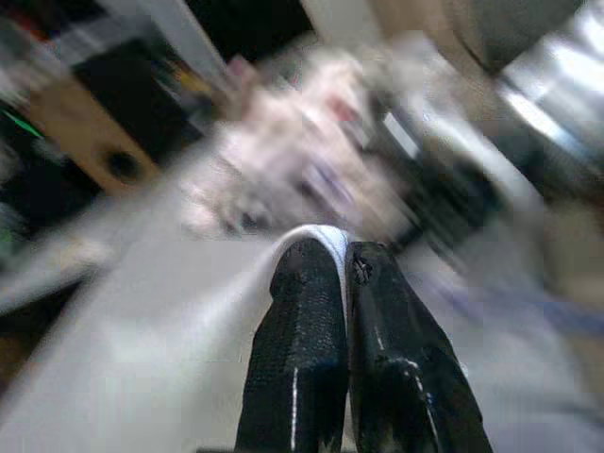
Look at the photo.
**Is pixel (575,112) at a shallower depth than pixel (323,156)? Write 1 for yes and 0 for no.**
1

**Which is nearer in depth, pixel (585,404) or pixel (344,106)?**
pixel (585,404)

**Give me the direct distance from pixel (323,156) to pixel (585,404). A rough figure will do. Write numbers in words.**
thirty-two centimetres

